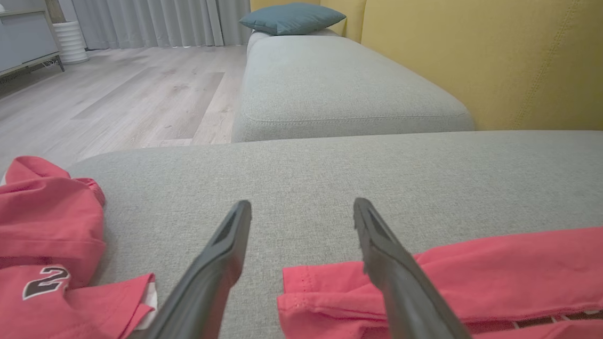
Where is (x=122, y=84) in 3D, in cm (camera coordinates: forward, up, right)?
(196.3, 64.3, -134.7)

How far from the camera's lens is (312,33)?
63.00 inches

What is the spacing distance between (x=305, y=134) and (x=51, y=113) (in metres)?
1.749

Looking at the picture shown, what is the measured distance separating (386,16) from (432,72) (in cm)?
49.3

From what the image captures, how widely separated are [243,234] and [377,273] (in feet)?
0.152

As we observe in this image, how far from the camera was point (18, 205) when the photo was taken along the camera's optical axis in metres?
0.166

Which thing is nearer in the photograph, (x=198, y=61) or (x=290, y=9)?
(x=290, y=9)

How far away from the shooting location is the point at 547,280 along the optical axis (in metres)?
0.154

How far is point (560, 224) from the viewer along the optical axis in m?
0.222

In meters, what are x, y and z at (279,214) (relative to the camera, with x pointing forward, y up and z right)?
(0.239, -0.041, -0.020)

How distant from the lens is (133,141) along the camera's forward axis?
1.176 metres

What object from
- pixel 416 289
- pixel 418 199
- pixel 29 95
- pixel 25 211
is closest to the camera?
pixel 416 289

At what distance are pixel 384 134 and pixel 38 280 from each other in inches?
22.16

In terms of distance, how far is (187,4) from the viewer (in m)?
3.134

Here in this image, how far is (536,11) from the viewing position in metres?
0.497

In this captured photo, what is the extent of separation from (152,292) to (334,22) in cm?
176.2

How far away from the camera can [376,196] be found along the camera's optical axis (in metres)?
0.258

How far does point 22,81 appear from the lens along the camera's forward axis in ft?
6.741

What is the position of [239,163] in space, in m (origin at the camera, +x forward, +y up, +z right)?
(0.326, 0.007, -0.078)

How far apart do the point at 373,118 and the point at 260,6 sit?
246.1 centimetres

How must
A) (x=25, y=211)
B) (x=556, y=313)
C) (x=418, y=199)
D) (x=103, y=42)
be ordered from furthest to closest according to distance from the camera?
(x=103, y=42), (x=418, y=199), (x=25, y=211), (x=556, y=313)

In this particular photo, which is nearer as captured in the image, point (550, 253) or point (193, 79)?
point (550, 253)

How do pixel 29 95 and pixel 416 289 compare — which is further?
pixel 29 95
